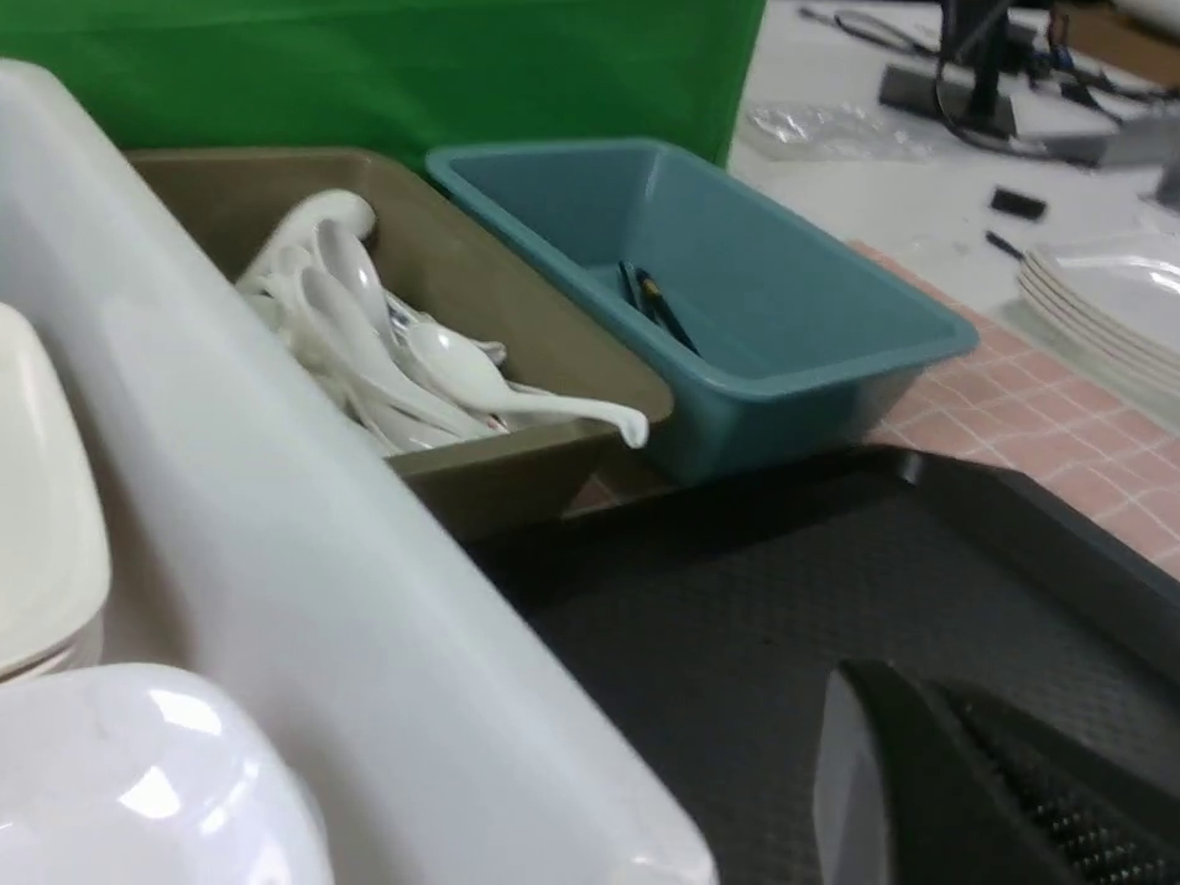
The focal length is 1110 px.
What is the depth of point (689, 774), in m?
0.456
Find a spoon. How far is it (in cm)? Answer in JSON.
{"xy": [353, 349], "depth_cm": 53.9}
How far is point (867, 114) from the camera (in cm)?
145.1
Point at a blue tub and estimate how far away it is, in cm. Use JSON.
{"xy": [814, 330], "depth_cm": 76.0}
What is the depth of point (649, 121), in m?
0.823
